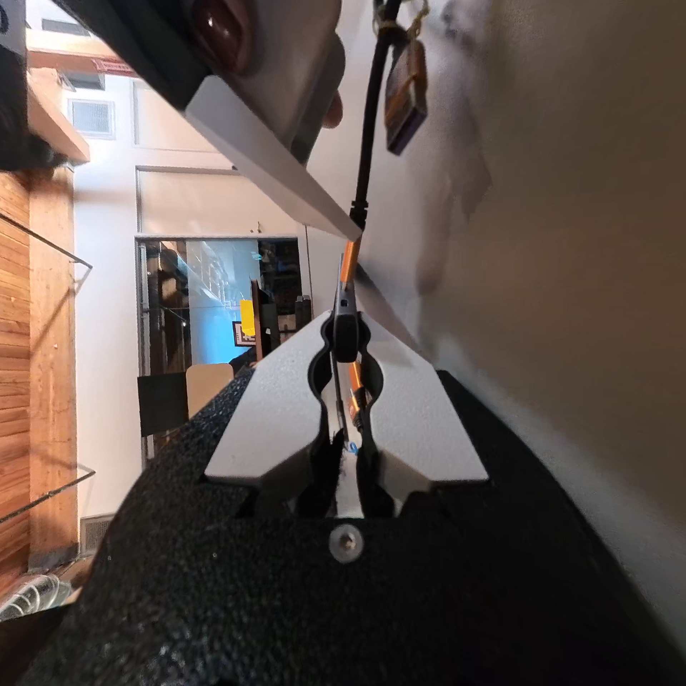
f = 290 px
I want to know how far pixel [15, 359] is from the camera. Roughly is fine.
299 cm
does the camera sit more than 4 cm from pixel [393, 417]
Yes
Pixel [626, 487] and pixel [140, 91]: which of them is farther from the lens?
Pixel [140, 91]
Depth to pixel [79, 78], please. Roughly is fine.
361 cm
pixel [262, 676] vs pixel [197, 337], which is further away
Pixel [197, 337]
